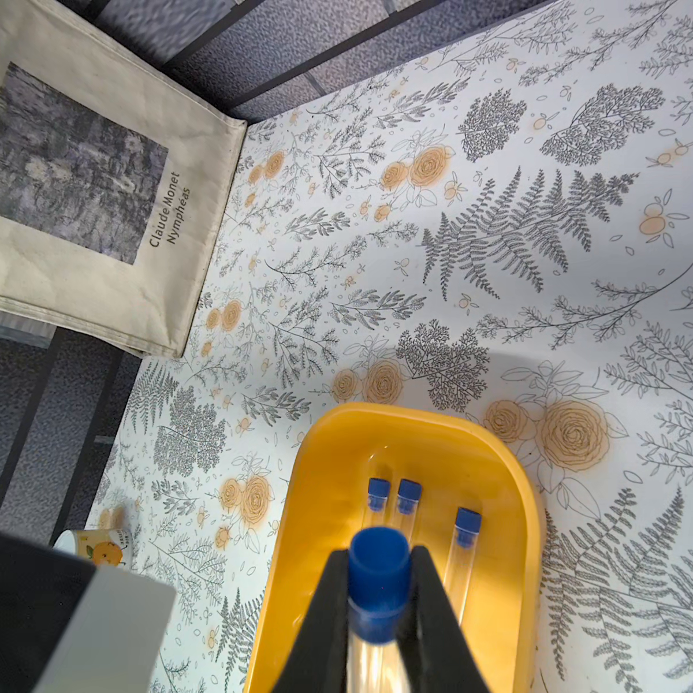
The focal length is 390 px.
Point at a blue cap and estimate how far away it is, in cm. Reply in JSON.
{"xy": [377, 547], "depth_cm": 8.7}
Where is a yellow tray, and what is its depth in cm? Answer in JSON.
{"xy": [392, 443], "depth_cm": 29.4}
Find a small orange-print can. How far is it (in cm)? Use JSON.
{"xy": [104, 547], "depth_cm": 46.1}
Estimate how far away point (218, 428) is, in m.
0.444
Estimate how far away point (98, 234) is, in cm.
48.8
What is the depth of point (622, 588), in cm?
20.2
